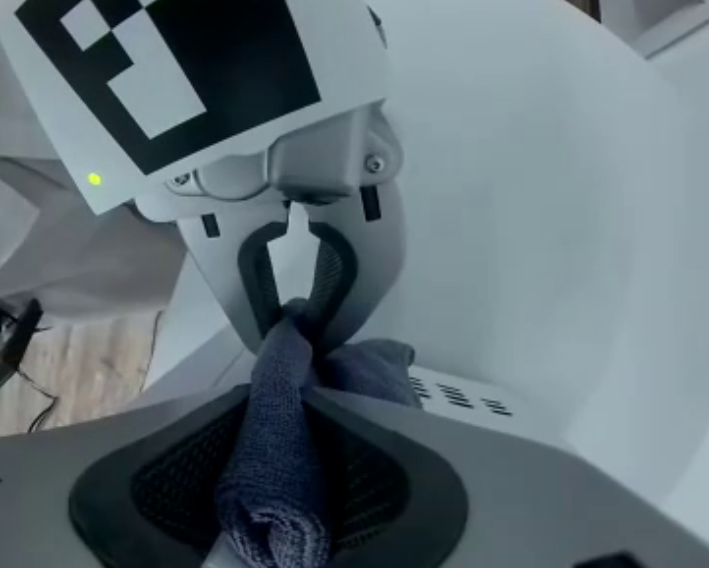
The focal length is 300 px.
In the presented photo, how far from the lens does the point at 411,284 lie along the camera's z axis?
30.2cm

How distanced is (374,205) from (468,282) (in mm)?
213

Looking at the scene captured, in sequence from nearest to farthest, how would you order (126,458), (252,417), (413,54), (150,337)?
(126,458), (252,417), (413,54), (150,337)

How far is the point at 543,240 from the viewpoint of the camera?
30.7cm

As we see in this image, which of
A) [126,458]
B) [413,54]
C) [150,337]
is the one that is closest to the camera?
[126,458]

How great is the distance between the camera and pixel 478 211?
299 mm

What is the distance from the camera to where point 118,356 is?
104.2cm

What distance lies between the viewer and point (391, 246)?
127 millimetres

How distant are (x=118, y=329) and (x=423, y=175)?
52.58 inches

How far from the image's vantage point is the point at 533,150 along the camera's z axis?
11.94 inches

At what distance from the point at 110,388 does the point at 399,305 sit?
1.457 meters

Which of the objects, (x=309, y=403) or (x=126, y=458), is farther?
(x=309, y=403)

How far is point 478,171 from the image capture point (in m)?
0.298

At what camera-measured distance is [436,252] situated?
0.300 metres

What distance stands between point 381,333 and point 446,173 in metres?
0.173

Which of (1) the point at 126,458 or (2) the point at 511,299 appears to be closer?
(1) the point at 126,458

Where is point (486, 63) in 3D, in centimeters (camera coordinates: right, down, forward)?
(17.0, -24.8, 29.5)

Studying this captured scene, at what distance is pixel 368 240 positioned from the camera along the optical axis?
0.405ft

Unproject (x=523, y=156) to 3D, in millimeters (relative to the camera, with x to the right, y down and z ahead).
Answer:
(191, -132, 302)

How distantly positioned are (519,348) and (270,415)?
311 millimetres

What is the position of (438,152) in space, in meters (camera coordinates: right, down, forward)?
(0.092, -0.133, 0.295)

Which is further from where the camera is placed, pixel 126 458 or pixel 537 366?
pixel 537 366

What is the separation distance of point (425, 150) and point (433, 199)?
0.173 feet
